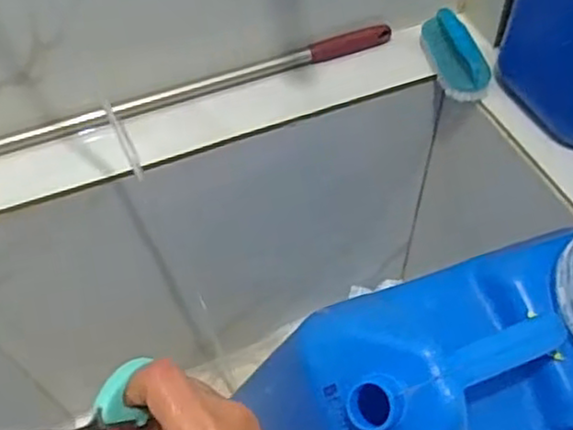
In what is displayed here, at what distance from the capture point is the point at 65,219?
2.701ft

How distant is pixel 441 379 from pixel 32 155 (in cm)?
46.1

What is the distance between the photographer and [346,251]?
3.179 feet

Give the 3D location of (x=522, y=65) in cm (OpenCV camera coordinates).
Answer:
(24.4, -15.3, 69.1)

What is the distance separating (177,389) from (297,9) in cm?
50.8

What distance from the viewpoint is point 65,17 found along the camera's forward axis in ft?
2.062

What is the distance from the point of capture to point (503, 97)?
2.369 feet

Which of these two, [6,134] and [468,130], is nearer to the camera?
[6,134]

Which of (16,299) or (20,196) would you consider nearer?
(20,196)

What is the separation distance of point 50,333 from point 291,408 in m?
0.404

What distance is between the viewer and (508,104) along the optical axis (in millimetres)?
720

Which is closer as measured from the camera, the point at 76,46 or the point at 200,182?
the point at 76,46

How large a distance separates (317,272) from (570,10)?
1.592 ft

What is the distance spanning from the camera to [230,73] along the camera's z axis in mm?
737

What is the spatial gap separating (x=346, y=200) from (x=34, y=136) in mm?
408

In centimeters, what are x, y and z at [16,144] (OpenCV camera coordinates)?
(-26.4, -6.9, 70.0)

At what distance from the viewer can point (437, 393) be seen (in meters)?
0.448

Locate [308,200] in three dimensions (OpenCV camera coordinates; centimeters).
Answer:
(3.2, -1.9, 91.2)

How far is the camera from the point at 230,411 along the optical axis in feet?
1.043

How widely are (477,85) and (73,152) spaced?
42.1cm

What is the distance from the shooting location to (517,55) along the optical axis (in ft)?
2.268
